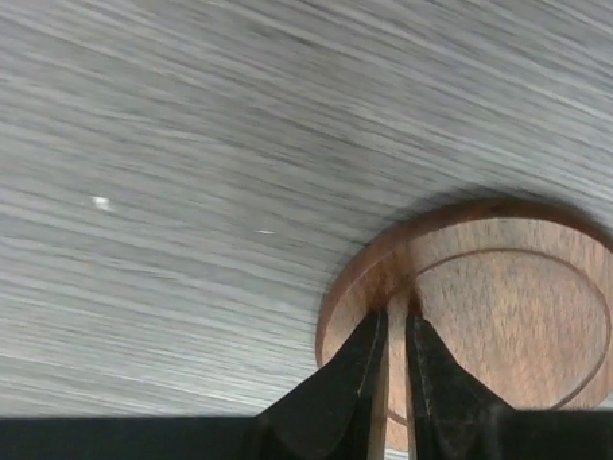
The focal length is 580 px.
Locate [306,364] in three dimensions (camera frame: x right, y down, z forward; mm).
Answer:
(1, 38, 164)

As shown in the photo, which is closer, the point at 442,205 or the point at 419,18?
the point at 419,18

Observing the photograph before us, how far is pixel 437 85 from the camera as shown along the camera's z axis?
0.399 ft

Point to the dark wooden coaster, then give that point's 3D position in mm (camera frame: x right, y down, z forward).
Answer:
[520, 310], at (55, 21, 143)

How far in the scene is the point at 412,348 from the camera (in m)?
0.118

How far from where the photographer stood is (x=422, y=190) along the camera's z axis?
13.4 centimetres

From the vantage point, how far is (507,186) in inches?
5.23

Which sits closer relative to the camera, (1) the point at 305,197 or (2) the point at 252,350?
(1) the point at 305,197

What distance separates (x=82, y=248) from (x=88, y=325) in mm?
24

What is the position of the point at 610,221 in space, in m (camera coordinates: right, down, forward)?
(0.076, -0.002, 0.136)

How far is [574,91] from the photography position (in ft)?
0.394

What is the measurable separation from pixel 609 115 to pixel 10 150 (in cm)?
13.0

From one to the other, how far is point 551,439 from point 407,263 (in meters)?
0.108

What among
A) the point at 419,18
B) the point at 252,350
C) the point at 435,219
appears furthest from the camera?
the point at 252,350

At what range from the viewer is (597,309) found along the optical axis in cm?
14.2

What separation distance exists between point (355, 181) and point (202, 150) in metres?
0.034

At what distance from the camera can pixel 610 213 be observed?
0.135 meters

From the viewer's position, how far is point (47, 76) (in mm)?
126
